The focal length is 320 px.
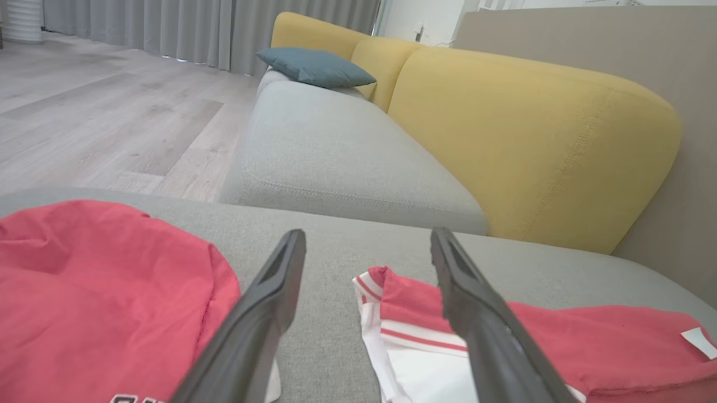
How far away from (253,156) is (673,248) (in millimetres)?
915

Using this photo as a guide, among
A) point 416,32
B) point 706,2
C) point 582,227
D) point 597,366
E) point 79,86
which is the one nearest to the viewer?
point 597,366

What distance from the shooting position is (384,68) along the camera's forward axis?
5.687 ft

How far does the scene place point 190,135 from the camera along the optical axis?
5.029ft

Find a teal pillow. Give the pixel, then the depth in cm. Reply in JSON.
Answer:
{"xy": [317, 66], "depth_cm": 158.2}

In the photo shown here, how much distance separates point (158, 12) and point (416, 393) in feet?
12.719

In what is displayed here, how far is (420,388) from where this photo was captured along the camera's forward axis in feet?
0.651

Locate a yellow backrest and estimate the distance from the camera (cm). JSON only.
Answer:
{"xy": [522, 131], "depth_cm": 71.2}

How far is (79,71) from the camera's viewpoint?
200.0cm

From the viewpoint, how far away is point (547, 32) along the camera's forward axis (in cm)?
110.6

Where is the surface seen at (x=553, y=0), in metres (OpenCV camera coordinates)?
(0.896, -0.927, 1.432)

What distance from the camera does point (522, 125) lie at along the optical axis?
71.6 cm

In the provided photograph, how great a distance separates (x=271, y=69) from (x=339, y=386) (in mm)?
1862

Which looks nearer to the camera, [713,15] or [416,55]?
[713,15]

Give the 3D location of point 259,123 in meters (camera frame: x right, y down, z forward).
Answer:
(-0.255, -0.202, 0.836)

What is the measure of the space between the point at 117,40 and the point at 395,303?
155.85 inches

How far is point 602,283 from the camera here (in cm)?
44.3

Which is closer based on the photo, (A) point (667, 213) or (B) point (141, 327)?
(B) point (141, 327)

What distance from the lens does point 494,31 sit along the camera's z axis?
1408 millimetres
